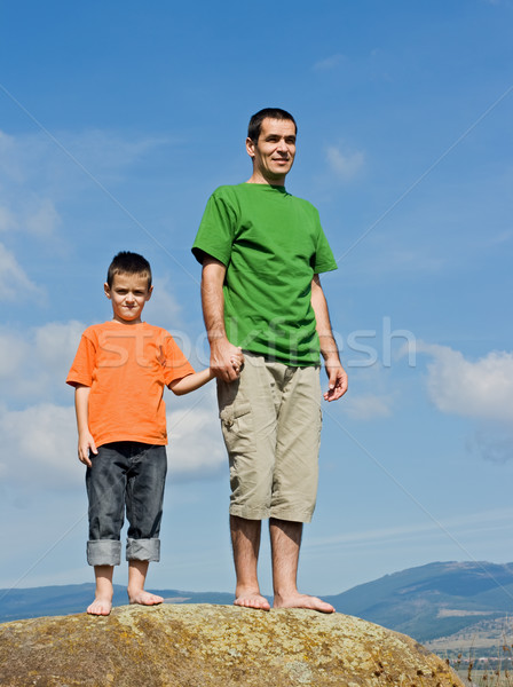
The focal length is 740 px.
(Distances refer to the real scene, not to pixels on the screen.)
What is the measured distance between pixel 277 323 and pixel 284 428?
0.75 m

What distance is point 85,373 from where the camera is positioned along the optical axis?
512 centimetres

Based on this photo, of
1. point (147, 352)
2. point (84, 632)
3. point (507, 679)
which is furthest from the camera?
point (507, 679)

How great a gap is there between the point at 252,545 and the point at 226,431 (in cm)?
80

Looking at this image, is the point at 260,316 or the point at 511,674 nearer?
the point at 260,316

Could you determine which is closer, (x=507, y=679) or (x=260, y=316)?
(x=260, y=316)

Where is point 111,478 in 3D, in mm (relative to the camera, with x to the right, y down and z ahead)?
(-960, 892, 4914)

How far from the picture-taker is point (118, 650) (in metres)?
4.27

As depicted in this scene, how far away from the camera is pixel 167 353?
5.29 m

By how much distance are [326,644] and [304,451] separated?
4.16ft

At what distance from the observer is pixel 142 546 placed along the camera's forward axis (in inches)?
192

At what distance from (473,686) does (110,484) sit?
3.08 metres

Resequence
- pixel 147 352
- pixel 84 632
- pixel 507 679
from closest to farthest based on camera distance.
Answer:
pixel 84 632
pixel 147 352
pixel 507 679

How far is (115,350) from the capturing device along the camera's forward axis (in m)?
5.16

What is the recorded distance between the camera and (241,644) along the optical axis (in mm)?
4590

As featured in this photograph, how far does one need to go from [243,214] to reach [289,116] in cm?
90

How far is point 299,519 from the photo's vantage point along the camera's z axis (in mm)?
5125

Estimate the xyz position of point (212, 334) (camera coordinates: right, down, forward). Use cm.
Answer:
(-30, -6, 508)

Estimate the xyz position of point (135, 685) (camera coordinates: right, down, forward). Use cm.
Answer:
(-67, 190, 413)

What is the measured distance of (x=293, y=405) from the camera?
17.2ft

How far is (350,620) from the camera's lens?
5176 millimetres

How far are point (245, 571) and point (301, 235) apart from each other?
2437 mm

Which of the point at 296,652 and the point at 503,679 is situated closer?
the point at 296,652
